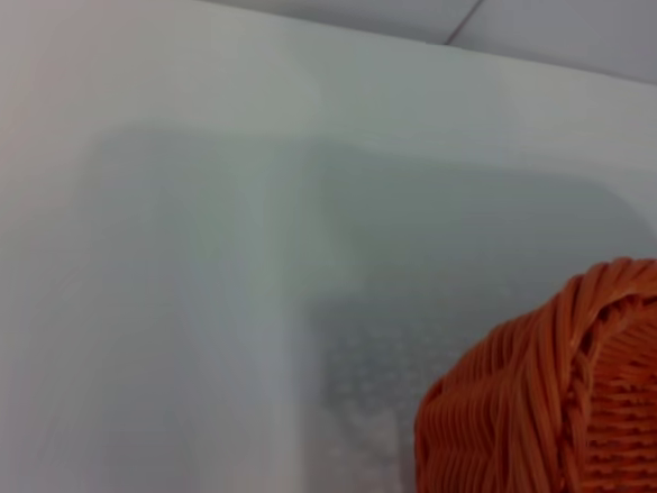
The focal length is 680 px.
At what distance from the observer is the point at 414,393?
0.28 meters

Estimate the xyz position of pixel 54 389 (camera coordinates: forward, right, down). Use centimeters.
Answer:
(22.1, -8.9, 4.6)

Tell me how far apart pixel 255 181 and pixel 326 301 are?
0.06 metres

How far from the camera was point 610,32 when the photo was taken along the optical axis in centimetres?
41.2

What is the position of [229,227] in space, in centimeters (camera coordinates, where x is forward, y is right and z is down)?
(27.6, -4.0, -0.8)

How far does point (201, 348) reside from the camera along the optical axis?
248mm

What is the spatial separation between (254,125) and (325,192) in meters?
0.04

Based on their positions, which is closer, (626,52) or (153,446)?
(153,446)

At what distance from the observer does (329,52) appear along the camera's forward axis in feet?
1.14

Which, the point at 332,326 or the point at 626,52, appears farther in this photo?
the point at 626,52

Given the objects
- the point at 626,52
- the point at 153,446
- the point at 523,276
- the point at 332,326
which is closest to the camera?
the point at 153,446

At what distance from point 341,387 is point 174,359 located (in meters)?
0.07

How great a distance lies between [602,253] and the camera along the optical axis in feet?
1.21

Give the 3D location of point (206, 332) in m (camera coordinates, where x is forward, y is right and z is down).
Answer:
(0.252, -0.045, 0.032)

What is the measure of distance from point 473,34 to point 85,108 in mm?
225

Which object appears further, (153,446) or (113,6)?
(113,6)

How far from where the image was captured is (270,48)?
331 mm

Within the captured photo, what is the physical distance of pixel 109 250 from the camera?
25.0cm

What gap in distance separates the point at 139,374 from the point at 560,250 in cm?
22.3

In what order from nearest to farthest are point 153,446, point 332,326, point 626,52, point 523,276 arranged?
point 153,446
point 332,326
point 523,276
point 626,52

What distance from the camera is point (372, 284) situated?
0.964 feet

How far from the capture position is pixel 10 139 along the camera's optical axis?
0.835 feet

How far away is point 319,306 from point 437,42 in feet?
0.64
